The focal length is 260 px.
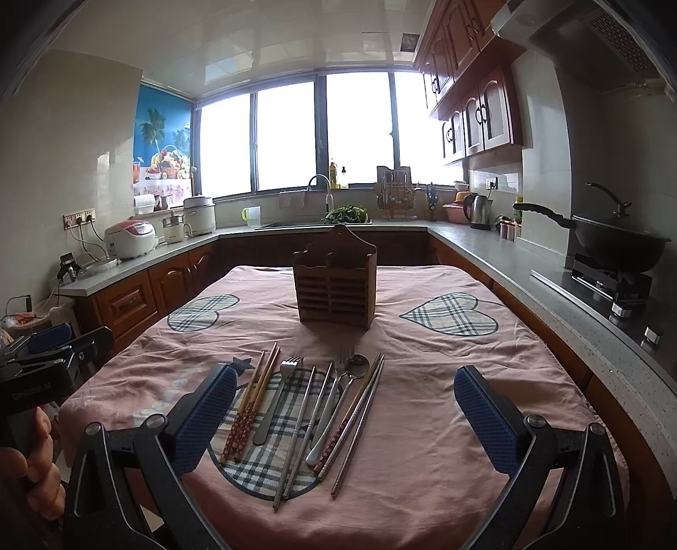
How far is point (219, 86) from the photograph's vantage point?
1.79 m

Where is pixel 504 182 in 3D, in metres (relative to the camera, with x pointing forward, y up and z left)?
(1.394, 0.723, -1.070)

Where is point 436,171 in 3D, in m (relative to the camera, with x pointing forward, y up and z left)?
(2.058, 1.062, -0.822)

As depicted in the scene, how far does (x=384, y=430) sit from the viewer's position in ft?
0.84

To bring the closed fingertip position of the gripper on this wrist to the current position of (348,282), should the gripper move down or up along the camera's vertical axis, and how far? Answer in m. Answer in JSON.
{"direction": "up", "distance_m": 0.051}

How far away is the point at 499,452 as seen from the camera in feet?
0.21

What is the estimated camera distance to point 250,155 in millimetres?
2159

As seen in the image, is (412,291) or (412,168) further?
(412,168)

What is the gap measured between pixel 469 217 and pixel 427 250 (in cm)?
41.4

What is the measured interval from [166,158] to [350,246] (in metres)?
2.33

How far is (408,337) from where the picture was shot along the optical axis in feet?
1.44

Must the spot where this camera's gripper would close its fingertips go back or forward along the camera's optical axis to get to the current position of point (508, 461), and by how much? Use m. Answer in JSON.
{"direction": "back", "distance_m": 0.072}

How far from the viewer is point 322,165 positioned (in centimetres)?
215.8

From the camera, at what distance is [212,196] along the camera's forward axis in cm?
234.1

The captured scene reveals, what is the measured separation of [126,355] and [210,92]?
284.1 centimetres

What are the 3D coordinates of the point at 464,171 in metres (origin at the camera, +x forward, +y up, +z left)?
(2.006, 1.076, -1.090)

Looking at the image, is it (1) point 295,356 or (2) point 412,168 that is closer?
(1) point 295,356

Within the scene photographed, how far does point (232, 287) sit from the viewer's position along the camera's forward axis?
0.72 m

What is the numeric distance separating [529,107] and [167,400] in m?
1.40

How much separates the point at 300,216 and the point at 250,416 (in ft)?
6.60

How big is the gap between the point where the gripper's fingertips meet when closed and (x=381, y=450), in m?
0.17

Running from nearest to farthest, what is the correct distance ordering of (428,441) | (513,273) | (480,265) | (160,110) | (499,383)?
1. (428,441)
2. (499,383)
3. (513,273)
4. (480,265)
5. (160,110)

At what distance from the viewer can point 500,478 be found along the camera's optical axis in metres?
0.16

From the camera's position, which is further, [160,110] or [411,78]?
[411,78]

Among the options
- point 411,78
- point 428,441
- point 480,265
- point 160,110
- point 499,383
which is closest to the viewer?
point 428,441

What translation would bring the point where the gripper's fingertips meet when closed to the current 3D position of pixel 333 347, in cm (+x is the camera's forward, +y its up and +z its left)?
(29.7, -5.8, 1.9)

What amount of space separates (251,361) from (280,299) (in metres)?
0.25
